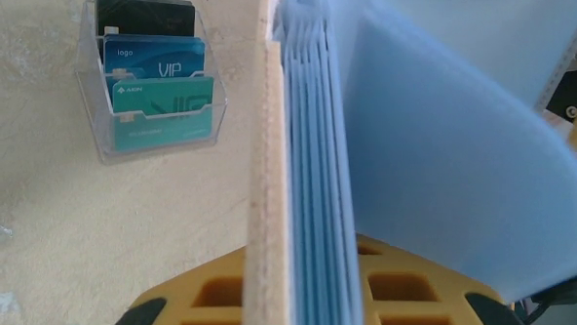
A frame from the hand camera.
Which way in the image, up or down, should the robot move the teal credit card located at <154, 105> to put it at the black VIP credit card located at <122, 15>?
Answer: up
To line up with the black VIP credit card located at <122, 15>, should the gripper sidestep left or right?
Answer: left
Looking at this wrist camera image, in which direction, left or right, would the teal credit card located at <154, 105> have to be shifted to sit in line with the gripper?
Answer: right
Taking the black VIP credit card located at <122, 15> as the starting point, is the card holder located at <178, 113> up or down in the frame?
Answer: down
